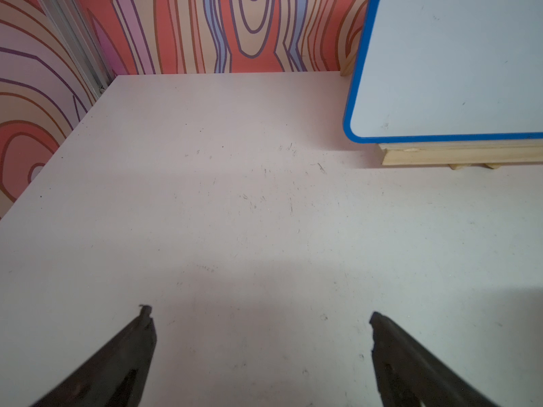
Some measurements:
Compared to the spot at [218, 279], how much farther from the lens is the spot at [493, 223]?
1.3 inches.

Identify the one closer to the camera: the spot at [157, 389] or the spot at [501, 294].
The spot at [157, 389].

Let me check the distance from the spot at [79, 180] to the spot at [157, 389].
8.4 inches.

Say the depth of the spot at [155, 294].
6.5 inches.

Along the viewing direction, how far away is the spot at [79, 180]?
9.2 inches.

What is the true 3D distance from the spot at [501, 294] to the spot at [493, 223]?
2.4 inches.

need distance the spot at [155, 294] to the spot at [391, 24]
9.3 inches.

